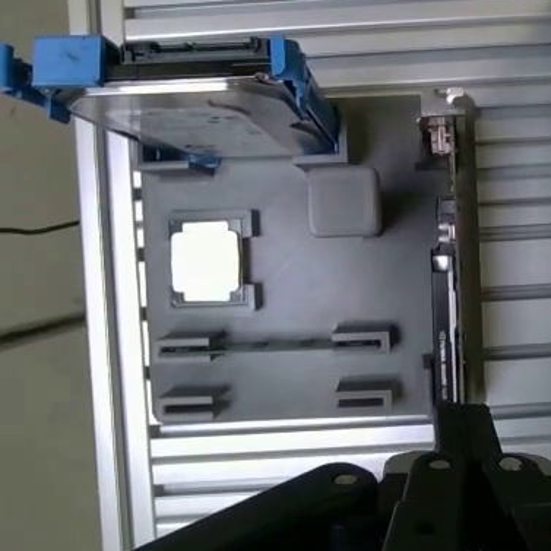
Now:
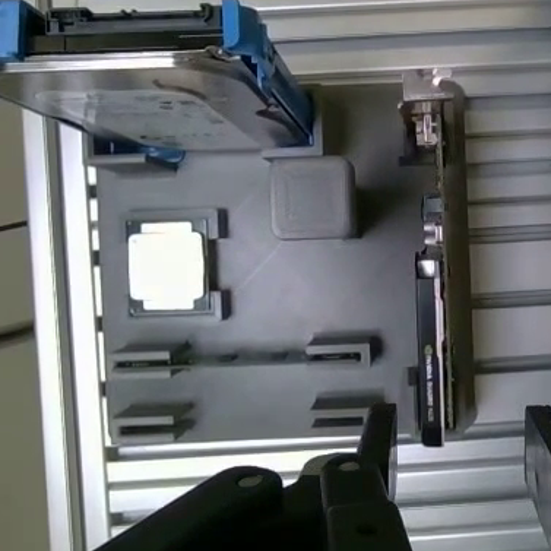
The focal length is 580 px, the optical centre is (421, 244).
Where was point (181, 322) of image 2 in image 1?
[218, 312]
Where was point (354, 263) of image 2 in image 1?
[374, 259]
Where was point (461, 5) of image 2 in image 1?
[472, 23]
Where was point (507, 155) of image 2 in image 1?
[514, 160]
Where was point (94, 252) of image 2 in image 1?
[139, 249]
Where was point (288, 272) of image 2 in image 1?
[315, 267]
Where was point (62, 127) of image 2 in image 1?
[112, 137]
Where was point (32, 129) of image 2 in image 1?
[84, 138]
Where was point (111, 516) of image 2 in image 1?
[154, 488]
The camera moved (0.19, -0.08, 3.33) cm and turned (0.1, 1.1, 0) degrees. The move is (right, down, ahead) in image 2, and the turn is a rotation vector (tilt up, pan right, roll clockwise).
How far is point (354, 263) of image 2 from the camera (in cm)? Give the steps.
Same point in image 1: (374, 259)
Lens distortion: small
Corrected for the turn = (374, 259) rotated by (-0.1, -1.1, 0) degrees = (363, 260)
Parallax in x = 363 − 354 = 9 px, too small to triangulate
Depth by eye ≈ 33.8 cm
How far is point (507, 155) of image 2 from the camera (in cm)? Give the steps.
Same point in image 1: (514, 160)
Lens distortion: small
Corrected for the turn = (514, 160) rotated by (-0.1, -1.1, 0) degrees = (503, 161)
Parallax in y = 161 − 155 = 6 px, too small to triangulate
Depth by eye ≈ 34.5 cm
